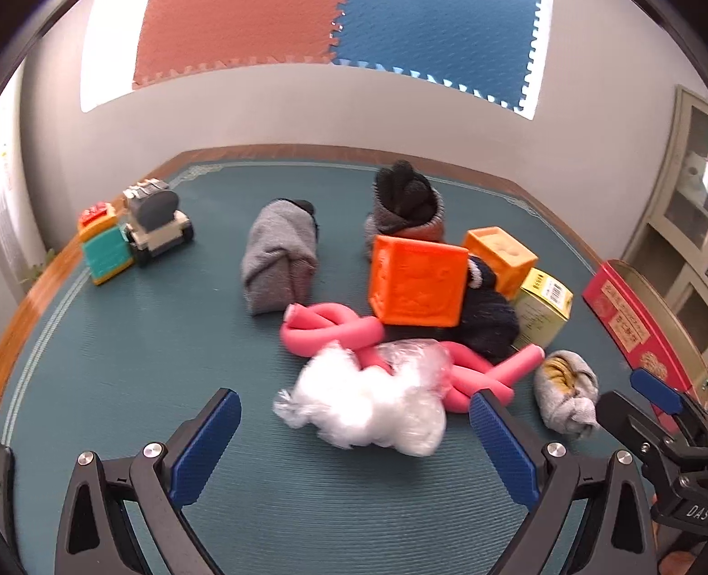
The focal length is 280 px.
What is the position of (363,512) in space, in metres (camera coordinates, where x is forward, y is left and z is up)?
(0.103, -0.005, -0.109)

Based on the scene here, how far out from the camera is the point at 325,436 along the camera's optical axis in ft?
0.406

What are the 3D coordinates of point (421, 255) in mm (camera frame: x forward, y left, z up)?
(161, -40, 19)

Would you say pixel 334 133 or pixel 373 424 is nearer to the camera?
pixel 373 424

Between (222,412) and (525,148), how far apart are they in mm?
956

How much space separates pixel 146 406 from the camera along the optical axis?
0.406ft

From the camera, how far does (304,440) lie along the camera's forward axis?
13.0 centimetres

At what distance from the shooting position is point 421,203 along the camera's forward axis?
19.4cm

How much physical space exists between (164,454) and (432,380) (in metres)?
0.121

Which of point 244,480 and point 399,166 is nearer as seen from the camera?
point 244,480

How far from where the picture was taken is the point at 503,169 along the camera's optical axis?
720 mm

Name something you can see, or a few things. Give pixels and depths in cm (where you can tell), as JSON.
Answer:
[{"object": "glazed cabinet", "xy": [686, 190]}, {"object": "toy car", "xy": [156, 218], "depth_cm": 20.3}, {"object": "white plastic bag", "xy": [373, 405], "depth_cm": 11.5}]

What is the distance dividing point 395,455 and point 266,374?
89 mm

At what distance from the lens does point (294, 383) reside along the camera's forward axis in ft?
0.514

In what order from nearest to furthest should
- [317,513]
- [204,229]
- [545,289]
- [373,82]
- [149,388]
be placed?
1. [317,513]
2. [149,388]
3. [545,289]
4. [204,229]
5. [373,82]

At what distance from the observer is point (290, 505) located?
0.102 m

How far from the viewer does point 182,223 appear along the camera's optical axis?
0.231 meters

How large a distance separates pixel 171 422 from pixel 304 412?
0.274 ft
